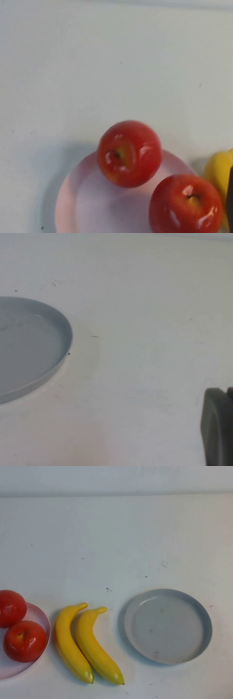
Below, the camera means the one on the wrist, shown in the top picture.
A gripper closing on the apples located at (129,153) needs an opening of about 7.4 centimeters.
